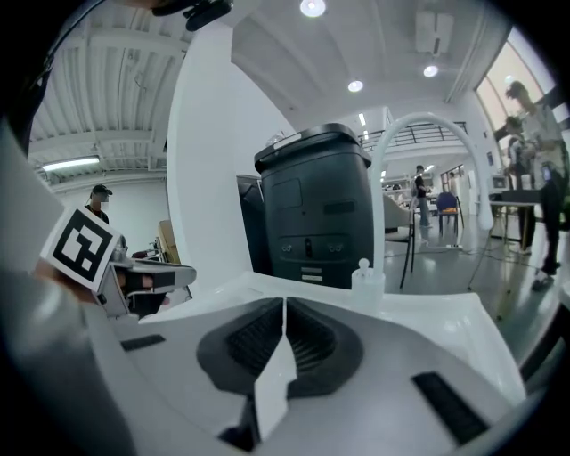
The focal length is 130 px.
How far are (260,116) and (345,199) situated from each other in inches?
91.93

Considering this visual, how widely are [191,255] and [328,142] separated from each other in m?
0.64

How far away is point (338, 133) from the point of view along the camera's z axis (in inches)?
16.58

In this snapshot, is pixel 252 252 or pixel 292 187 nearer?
pixel 292 187

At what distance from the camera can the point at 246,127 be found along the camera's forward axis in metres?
1.57

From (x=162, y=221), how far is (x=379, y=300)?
5.309 ft

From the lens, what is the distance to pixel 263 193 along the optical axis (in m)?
0.72

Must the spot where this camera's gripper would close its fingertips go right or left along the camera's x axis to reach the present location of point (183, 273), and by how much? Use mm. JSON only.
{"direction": "left", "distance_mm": 135}

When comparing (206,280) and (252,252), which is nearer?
(206,280)

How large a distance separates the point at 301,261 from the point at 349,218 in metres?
0.28

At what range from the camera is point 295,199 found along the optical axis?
57.8 centimetres

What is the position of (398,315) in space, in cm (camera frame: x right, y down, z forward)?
(22.1, 17.1, 19.1)

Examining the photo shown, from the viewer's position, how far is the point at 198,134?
0.38 m

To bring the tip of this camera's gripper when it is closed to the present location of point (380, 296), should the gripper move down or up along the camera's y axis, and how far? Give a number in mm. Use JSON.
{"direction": "down", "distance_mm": 57}

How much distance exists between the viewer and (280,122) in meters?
2.35

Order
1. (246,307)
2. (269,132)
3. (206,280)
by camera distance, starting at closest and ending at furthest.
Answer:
(246,307)
(206,280)
(269,132)

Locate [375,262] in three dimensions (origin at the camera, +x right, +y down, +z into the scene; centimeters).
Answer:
(13.7, 5.1, 18.3)

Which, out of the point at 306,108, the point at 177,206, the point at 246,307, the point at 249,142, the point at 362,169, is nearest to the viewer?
the point at 246,307

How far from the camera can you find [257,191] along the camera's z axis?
0.98m

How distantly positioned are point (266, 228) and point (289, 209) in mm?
185

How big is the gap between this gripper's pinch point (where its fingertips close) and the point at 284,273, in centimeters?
59.9

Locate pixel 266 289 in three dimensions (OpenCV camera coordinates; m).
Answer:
(-0.060, 0.186, 0.389)

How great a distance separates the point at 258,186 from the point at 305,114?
5.78 meters

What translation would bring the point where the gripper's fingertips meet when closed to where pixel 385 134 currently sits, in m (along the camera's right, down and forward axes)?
(0.145, -0.186, 0.032)

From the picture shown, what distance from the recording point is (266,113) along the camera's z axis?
198.8 cm

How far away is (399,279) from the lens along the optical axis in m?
1.00

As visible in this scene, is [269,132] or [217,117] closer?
[217,117]
